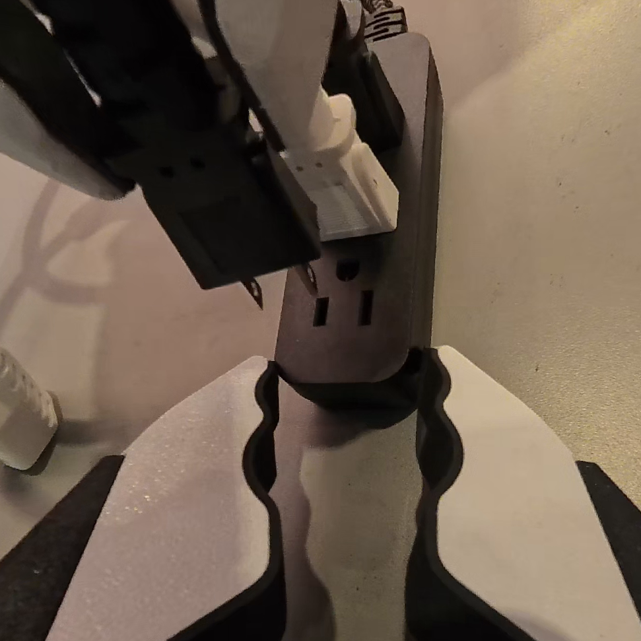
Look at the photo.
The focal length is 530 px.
Q1. The free socket at pixel (344, 307) closer than 30 cm to the lens?
Options: Yes | No
A1. Yes

Q2. Find the distance between the black plug at pixel (244, 236) and the camera.
Options: 4.8 cm | 6.8 cm | 9.7 cm
A2. 9.7 cm

Q3. I'd like the distance from the camera to pixel (382, 572).
Options: 2.8 cm | 13.2 cm | 6.0 cm | 28.8 cm
A3. 13.2 cm

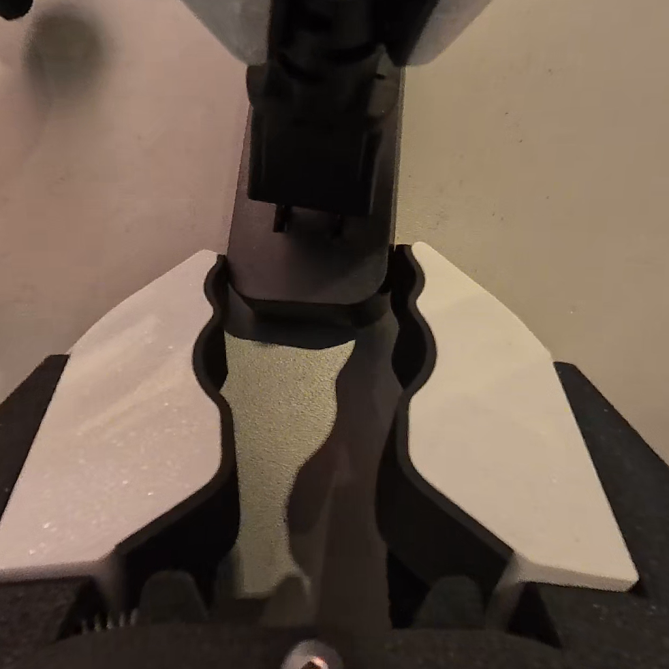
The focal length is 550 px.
Q4. The black moulded power plug at pixel (319, 140) closer than 19 cm to the lens?
Options: No | Yes
A4. Yes

Q5. Find the distance between the narrow black power strip at pixel (305, 274) and the camera.
Options: 12.3 cm | 21.1 cm
A5. 12.3 cm

Q6. I'd like the distance from the camera to the pale matte table at pixel (655, 204).
Options: 55.0 cm | 30.3 cm | 9.2 cm | 16.7 cm
A6. 16.7 cm

